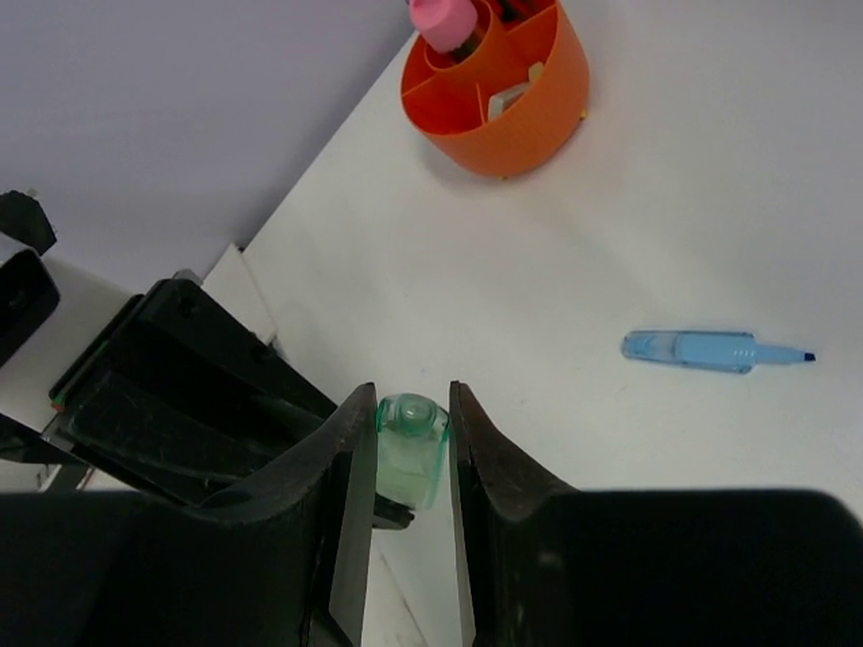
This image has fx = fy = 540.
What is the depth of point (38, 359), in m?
0.185
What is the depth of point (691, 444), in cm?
35.5
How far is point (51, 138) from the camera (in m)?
0.537
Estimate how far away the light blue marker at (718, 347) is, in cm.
36.5
